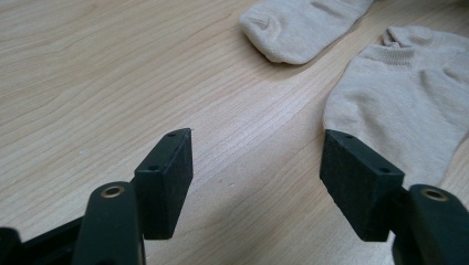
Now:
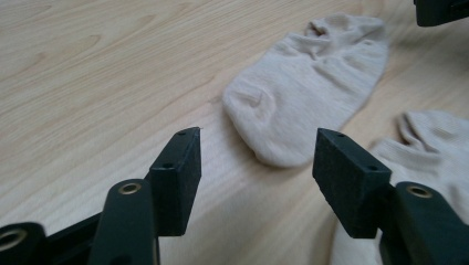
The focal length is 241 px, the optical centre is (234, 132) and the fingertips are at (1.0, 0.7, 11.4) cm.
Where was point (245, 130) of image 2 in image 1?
[258, 41]
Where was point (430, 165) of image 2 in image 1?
[406, 58]
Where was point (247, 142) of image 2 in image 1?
[259, 50]
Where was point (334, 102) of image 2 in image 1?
[329, 26]
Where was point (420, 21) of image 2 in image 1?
out of view
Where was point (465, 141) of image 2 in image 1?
[438, 46]
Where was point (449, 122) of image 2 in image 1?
[424, 32]
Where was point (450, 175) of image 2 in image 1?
[422, 66]
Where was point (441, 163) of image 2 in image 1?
[414, 56]
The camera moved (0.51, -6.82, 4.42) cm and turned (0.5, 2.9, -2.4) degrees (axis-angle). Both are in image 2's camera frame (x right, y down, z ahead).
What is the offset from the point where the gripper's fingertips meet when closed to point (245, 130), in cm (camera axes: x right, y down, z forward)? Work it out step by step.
In image 1: (258, 41)
Lens distortion: small
Corrected for the turn = (258, 41) rotated by (-0.5, -2.9, 2.4) degrees = (249, 45)
Disparity in y = 45 − 130 = -85 px
Pixels from centre = 45 − 132 = -87 px
Depth = (focal length × move down − pixels from centre × move ahead) / disparity = (241 × (-6.82) − (-87) × 4.42) / (-85) = (-1643.62 − (-384.54)) / (-85) = -1259.08 / (-85) = 14.8 cm
Right of the camera = (x − centre x) × depth / focal length = (245 − 234) × 14.8 / 241 = 0.7 cm
Down from the camera = (y − centre y) × depth / focal length = (130 − 132) × 14.8 / 241 = -0.1 cm
Offset = (right, down, depth) − fingertips = (0.7, -0.1, 14.8) − (1.0, 0.7, 11.4) = (-0.3, -0.8, 3.4) cm
Between the fingers? no
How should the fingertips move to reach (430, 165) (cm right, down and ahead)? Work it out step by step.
In image 1: (406, 58)
Lens distortion: small
Corrected for the turn = (406, 58) rotated by (-0.5, -2.9, 2.4) degrees = (391, 70)
Disparity in y = 70 − 165 = -95 px
Pixels from centre = 70 − 132 = -62 px
Depth = (focal length × move down − pixels from centre × move ahead) / disparity = (241 × (-6.82) − (-62) × 4.42) / (-95) = (-1643.62 − (-274.04)) / (-95) = -1369.58 / (-95) = 14.4 cm
Right of the camera ≈ 11.9 cm
Down from the camera ≈ 2.0 cm
Offset = (right, down, depth) − fingertips = (11.9, 2.0, 14.4) − (1.0, 0.7, 11.4) = (10.9, 1.3, 3.0) cm
Between the fingers? no
